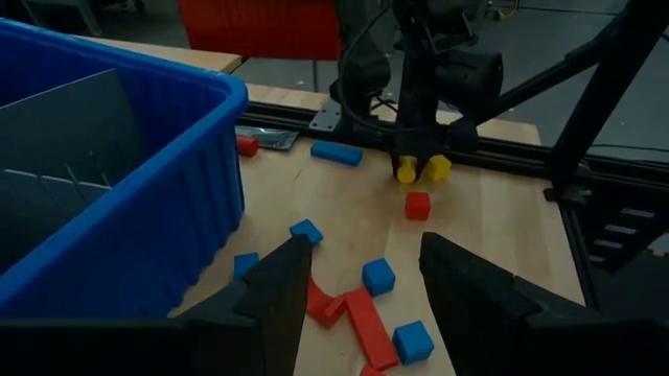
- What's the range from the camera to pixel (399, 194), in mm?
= 545
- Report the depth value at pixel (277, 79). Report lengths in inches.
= 98.3
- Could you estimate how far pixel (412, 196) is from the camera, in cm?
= 49.9
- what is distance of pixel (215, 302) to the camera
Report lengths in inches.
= 2.5
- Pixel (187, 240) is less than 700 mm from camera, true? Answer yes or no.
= yes
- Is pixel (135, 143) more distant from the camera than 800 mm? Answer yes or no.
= no
